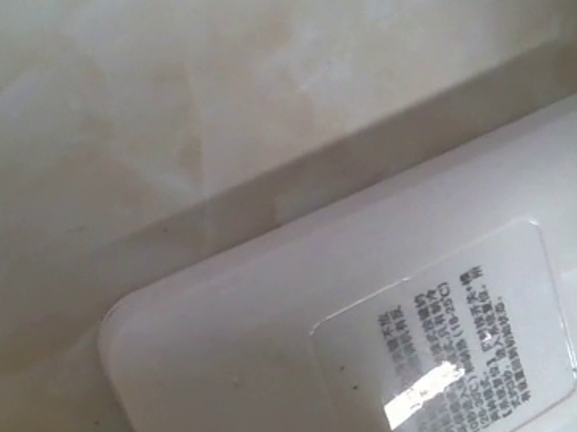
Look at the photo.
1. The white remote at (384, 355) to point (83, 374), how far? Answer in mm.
44 mm
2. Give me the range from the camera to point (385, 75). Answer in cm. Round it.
11 cm
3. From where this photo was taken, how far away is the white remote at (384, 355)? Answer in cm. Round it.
9 cm
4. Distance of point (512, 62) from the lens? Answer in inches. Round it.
5 in
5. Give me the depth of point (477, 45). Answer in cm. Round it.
11 cm
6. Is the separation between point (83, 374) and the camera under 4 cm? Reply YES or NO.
NO
